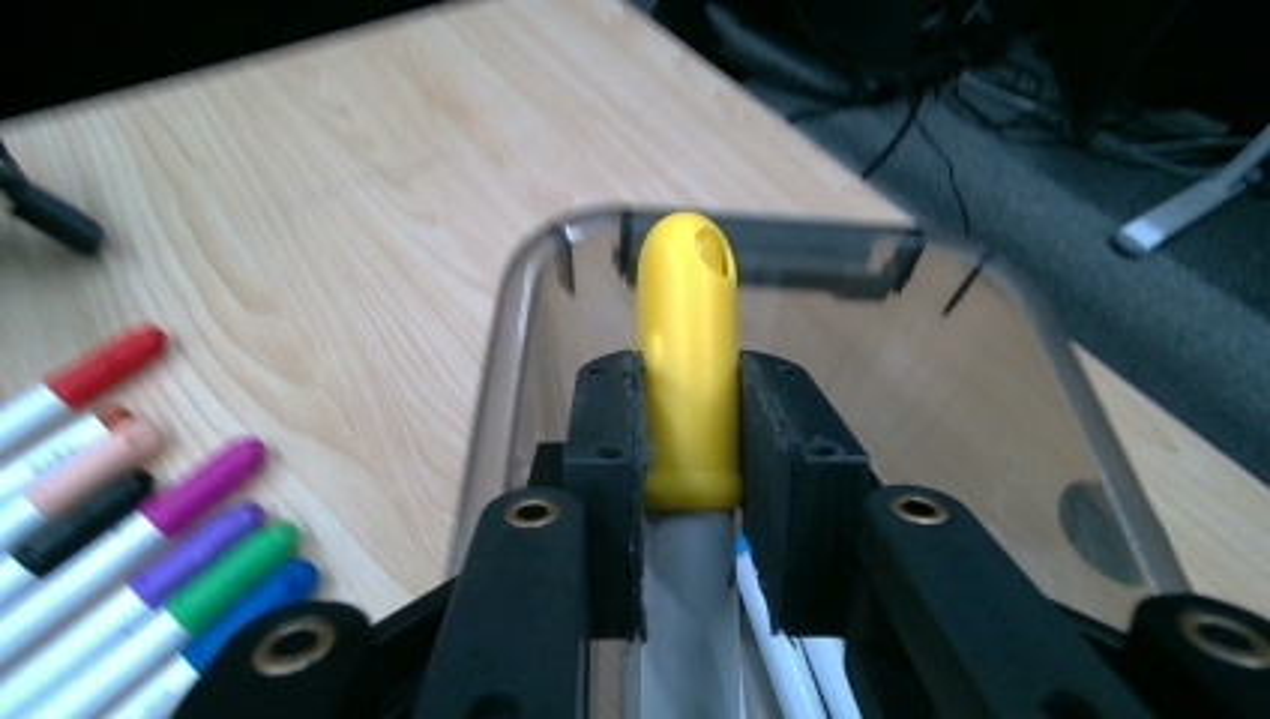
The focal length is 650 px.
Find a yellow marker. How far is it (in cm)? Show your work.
Position in the image: (690, 349)
Edge pixels: (645, 362), (735, 360)
Size in the image = √((735 - 645)² + (362 - 360)²) = 90 px
Actual size ≈ 1.4 cm
Depth = focal length · actual size / size in the image = 650 · 1.4 / 90 = 10.1 cm
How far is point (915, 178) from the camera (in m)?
1.476
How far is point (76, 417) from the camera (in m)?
0.285
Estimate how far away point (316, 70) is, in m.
0.444
